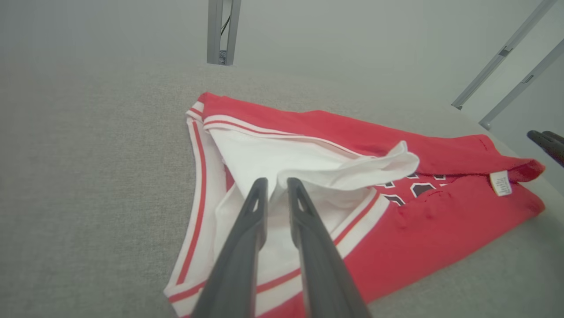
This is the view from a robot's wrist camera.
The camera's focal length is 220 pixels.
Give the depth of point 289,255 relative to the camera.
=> About 13.7 cm.
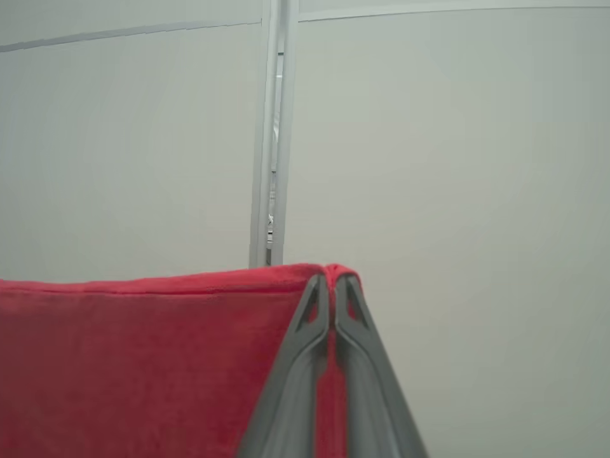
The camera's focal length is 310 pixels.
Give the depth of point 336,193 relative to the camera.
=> About 58.5 cm.
